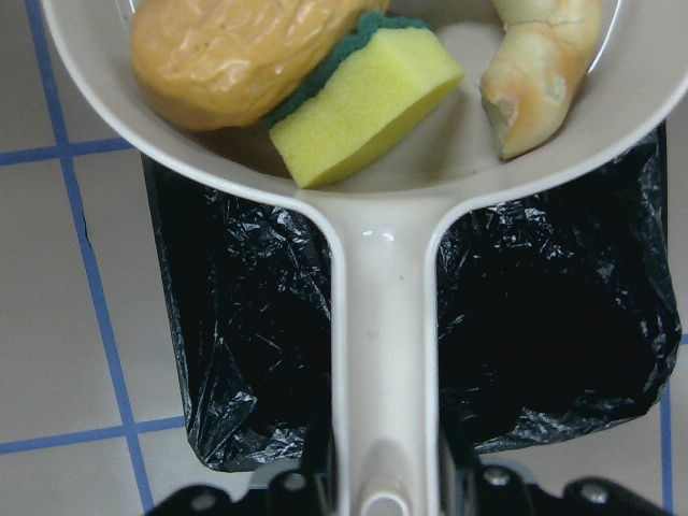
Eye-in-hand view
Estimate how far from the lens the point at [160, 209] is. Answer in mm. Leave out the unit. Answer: 309
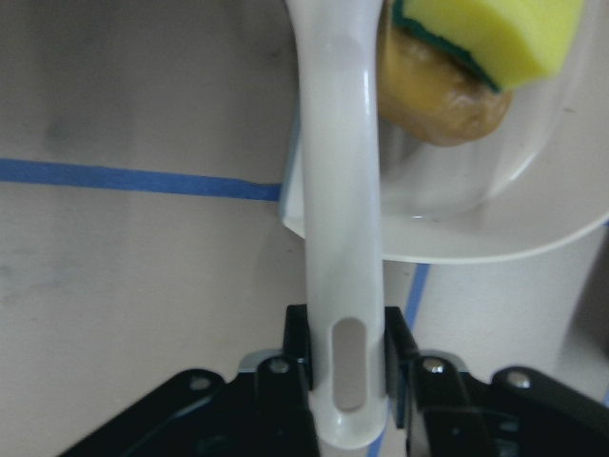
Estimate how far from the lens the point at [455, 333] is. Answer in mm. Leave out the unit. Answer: 299
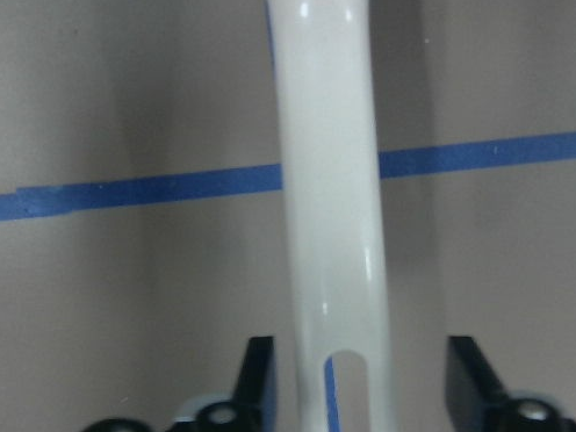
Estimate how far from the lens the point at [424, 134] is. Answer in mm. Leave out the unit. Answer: 191
